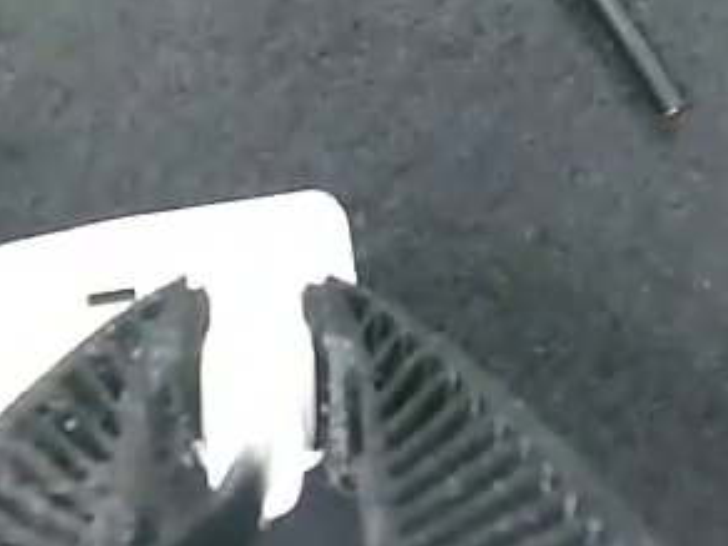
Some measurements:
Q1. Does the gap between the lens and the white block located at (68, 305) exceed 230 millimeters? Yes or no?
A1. No

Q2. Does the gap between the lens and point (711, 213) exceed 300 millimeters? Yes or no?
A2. No

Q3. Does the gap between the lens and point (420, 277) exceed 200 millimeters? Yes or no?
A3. No

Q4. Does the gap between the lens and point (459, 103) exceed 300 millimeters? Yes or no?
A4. No

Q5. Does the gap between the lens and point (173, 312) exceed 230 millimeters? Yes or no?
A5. No

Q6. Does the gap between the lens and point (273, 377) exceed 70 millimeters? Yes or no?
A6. Yes

